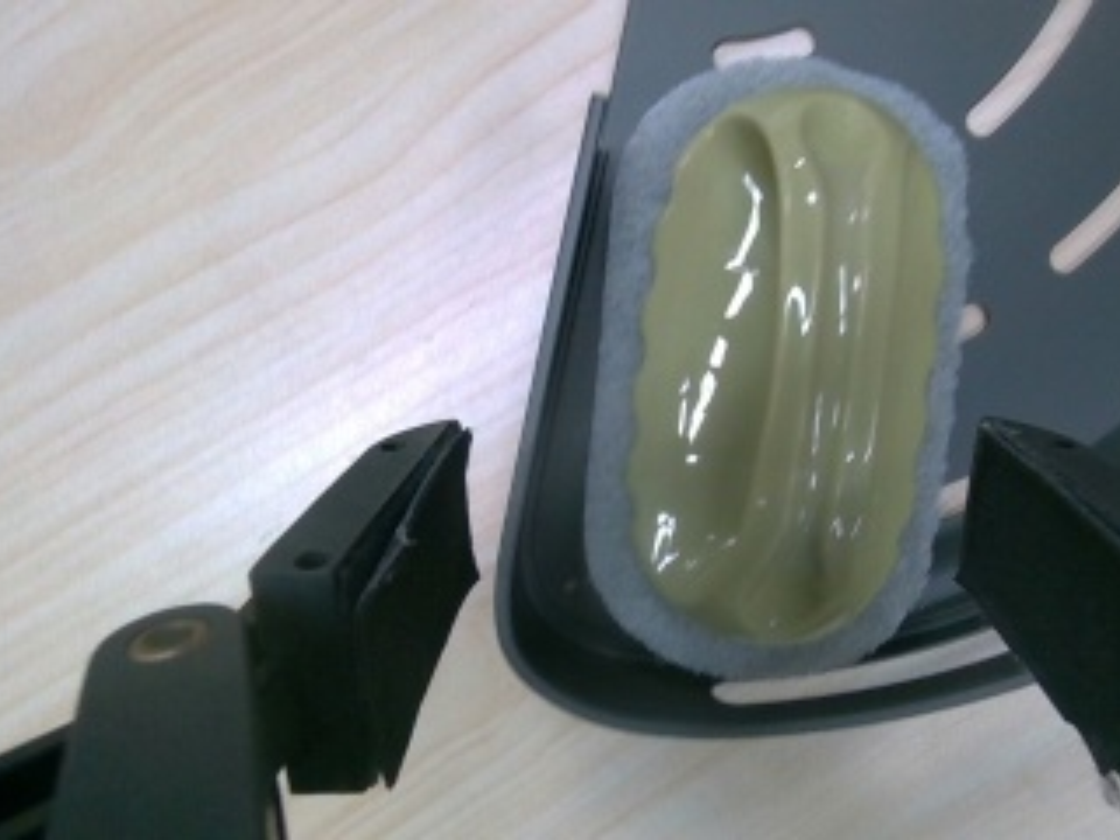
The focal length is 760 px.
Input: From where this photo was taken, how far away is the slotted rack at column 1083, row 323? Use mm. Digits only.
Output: 193
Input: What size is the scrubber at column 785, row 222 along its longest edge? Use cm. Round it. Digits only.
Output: 14
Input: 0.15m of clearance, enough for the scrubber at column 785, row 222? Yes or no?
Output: yes
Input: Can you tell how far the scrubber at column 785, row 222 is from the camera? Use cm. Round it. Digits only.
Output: 14
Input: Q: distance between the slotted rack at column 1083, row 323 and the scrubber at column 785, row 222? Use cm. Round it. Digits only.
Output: 10
